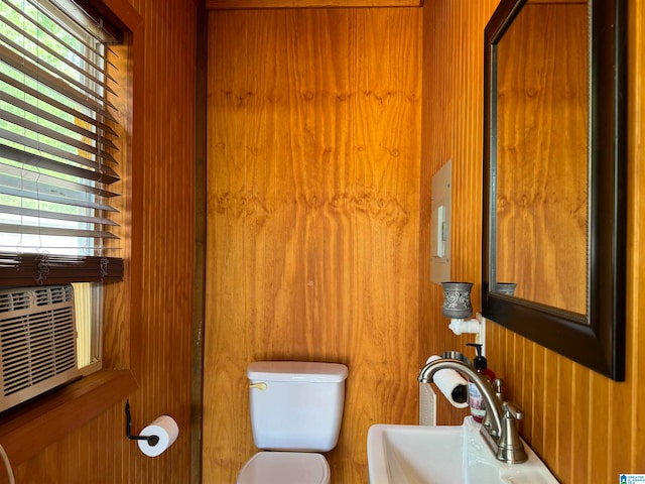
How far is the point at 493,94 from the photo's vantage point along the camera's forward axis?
1.02 metres

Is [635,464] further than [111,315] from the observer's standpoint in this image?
No

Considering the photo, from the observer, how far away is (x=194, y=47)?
6.46 ft

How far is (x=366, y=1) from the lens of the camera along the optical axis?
6.62ft

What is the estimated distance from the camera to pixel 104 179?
129 centimetres

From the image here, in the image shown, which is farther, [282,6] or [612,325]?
[282,6]

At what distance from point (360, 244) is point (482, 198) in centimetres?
99

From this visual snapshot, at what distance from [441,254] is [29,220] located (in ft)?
4.17

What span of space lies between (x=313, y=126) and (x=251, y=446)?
1578mm

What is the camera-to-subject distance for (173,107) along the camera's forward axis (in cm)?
174

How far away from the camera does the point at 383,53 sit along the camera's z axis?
204 centimetres

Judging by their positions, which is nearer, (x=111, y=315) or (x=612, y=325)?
(x=612, y=325)

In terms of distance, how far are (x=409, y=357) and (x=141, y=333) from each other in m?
1.21

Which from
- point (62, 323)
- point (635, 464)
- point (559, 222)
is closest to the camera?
point (635, 464)

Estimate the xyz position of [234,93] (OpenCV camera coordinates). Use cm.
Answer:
(-43, -73, 208)

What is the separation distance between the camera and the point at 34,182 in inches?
41.2

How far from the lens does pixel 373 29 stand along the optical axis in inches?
80.4

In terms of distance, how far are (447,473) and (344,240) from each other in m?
1.20

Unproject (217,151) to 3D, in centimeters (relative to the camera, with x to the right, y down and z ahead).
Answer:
(-52, -44, 208)

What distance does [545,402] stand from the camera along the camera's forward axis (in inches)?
30.5

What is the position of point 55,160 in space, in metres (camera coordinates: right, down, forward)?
(-0.70, -0.21, 1.11)

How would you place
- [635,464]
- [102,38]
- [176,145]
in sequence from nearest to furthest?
[635,464] < [102,38] < [176,145]

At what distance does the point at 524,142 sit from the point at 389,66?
1342 mm
